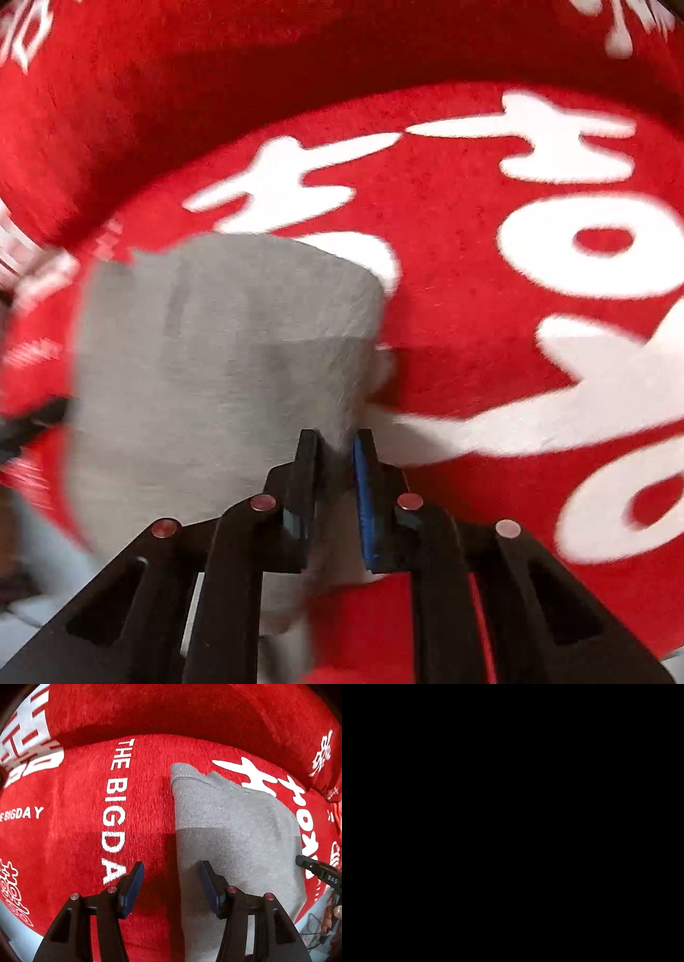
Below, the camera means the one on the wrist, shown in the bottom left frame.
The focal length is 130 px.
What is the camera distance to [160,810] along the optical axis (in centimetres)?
18.0

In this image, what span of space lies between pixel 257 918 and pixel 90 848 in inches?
7.79

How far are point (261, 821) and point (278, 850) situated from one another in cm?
5.1

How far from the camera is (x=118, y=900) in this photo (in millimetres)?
69

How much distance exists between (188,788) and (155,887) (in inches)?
4.95

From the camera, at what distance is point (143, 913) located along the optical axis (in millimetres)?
143

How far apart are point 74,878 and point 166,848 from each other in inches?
5.77

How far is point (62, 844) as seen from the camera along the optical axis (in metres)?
0.16

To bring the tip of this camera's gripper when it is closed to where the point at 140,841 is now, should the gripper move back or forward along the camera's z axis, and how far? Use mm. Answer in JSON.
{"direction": "forward", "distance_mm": 35}

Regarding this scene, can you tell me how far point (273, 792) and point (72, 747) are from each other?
18.89 inches

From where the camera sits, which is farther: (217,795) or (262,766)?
(262,766)

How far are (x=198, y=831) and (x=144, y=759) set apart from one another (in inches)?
6.24

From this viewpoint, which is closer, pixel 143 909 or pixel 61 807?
pixel 143 909

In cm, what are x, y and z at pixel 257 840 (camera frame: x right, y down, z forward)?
(11.5, 1.5, 15.1)

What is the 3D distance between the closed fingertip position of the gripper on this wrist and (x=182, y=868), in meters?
0.01

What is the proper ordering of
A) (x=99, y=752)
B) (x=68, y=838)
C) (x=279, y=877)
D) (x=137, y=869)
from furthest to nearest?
1. (x=99, y=752)
2. (x=68, y=838)
3. (x=279, y=877)
4. (x=137, y=869)

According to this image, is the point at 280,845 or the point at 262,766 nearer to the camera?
the point at 280,845

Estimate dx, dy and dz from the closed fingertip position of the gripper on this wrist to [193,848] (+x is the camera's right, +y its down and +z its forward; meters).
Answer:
(0.021, -0.015, 0.002)

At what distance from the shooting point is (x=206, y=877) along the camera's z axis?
101 mm

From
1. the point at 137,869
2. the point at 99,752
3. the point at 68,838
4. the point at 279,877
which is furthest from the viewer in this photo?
the point at 99,752

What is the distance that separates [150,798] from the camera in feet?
0.60

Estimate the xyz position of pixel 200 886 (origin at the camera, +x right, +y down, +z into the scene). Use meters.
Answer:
(0.028, 0.056, 0.119)

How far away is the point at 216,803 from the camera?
0.511ft

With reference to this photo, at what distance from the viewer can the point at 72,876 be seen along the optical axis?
14.7cm

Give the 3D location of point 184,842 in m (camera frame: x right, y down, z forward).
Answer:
(0.012, 0.013, 0.135)

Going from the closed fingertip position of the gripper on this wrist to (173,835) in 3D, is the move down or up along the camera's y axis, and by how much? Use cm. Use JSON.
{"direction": "up", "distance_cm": 2.6}

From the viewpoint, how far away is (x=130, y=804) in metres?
0.18
